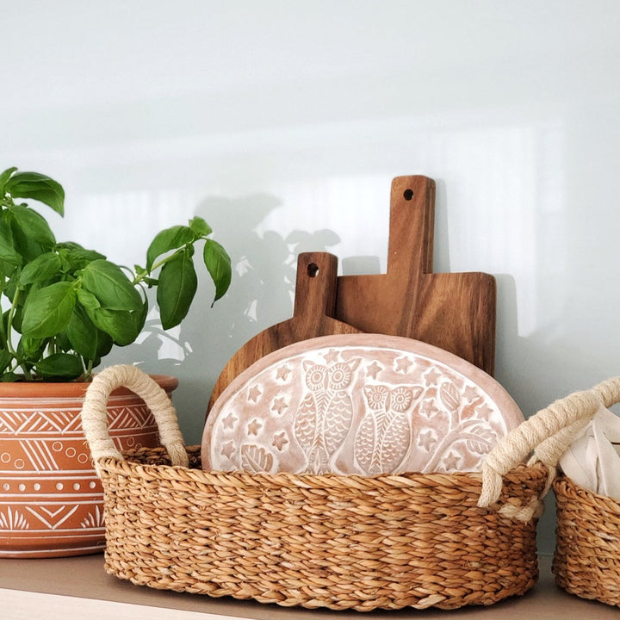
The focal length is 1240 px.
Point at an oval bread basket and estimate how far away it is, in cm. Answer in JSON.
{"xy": [317, 521], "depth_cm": 76.8}
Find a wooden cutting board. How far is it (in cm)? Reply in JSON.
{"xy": [421, 288], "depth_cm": 94.5}
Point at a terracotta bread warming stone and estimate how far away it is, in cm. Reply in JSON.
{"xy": [356, 409], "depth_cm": 89.7}
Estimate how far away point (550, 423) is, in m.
0.762
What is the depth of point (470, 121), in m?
0.963
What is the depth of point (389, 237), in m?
0.965
